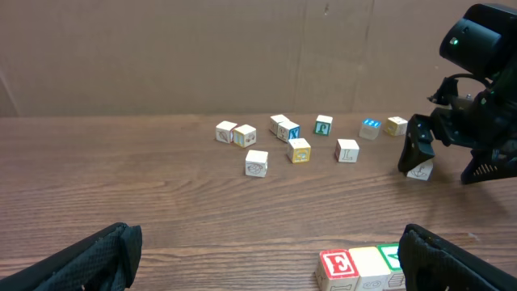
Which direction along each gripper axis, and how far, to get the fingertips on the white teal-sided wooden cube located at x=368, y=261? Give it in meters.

right 0.105 m, down 0.135 m and forward 0.104 m

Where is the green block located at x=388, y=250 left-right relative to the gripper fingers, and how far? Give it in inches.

right 5.1 in

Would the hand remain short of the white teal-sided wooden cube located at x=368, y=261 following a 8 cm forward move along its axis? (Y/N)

Y

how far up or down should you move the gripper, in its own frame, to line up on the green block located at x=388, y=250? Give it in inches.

down 5.3 in

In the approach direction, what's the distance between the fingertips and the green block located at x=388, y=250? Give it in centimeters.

about 11.7 cm

